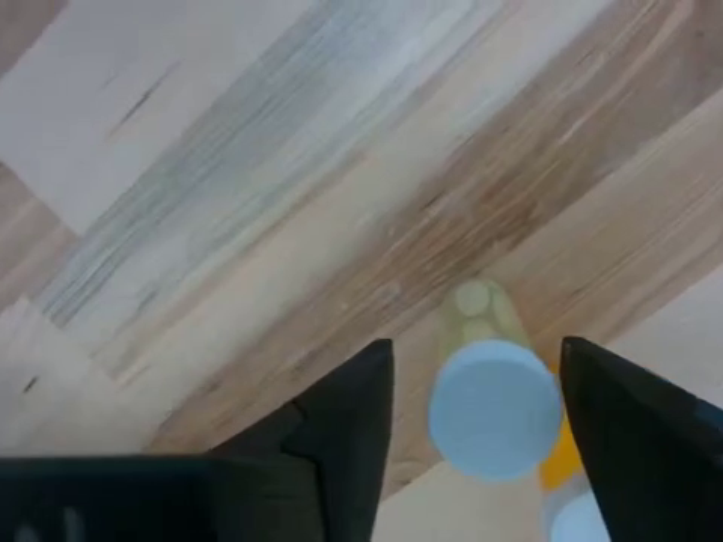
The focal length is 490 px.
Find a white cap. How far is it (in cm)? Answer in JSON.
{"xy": [496, 398], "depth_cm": 9.2}
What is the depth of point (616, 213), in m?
0.141
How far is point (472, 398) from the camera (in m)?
0.092
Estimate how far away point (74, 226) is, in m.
0.145
